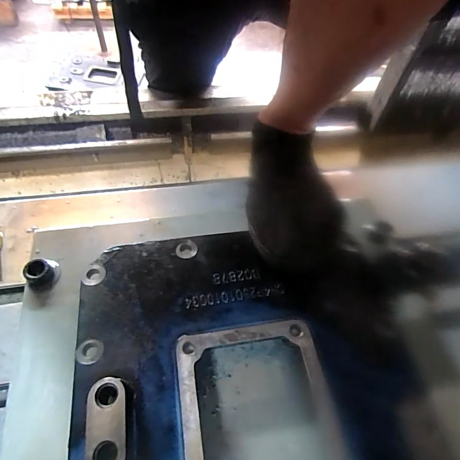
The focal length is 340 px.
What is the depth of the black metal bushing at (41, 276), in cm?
32.7
